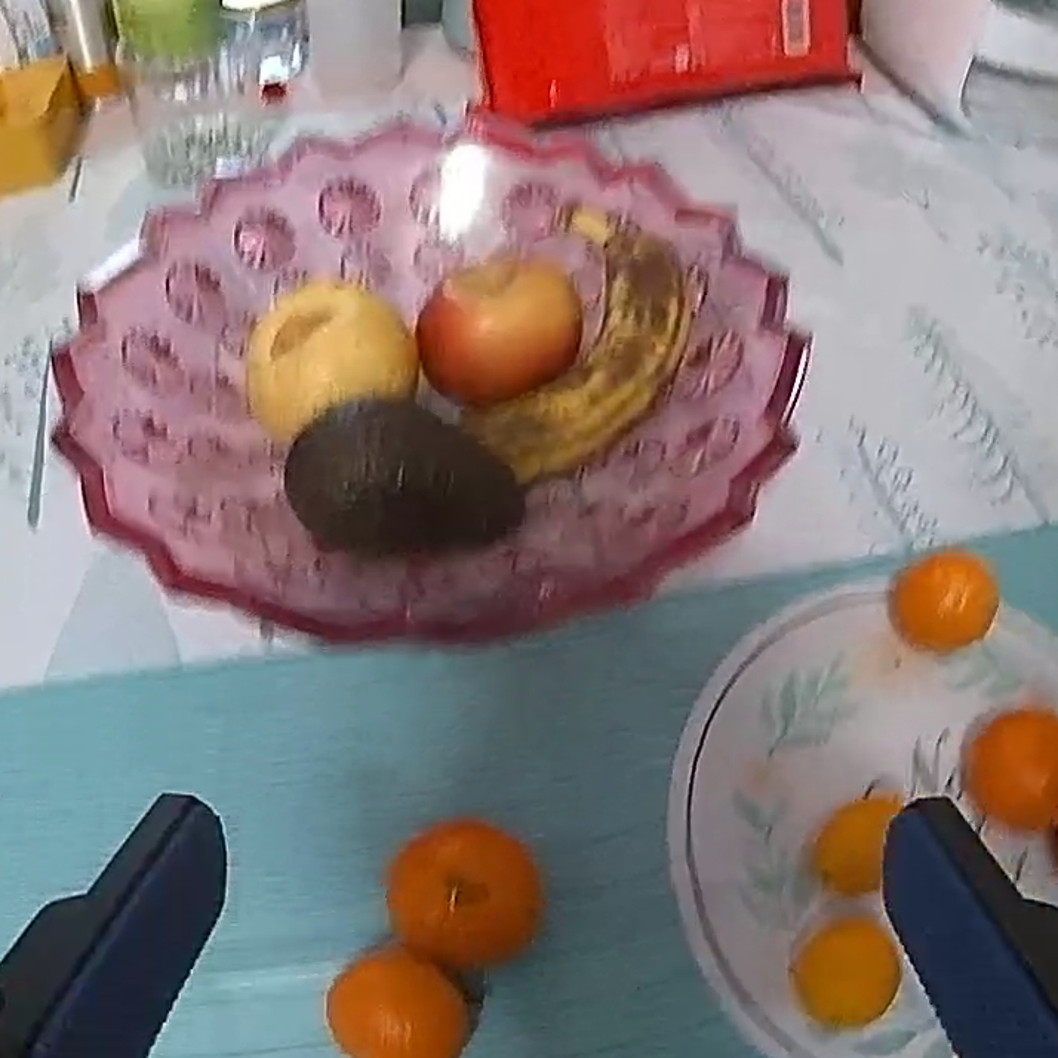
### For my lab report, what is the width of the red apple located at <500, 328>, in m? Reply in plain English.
That'd be about 0.066 metres.

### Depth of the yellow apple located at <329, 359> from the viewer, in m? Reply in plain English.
Roughly 0.315 metres.

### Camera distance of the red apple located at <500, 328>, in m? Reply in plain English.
0.334 metres.

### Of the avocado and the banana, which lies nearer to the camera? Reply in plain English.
The avocado is nearer the lens.

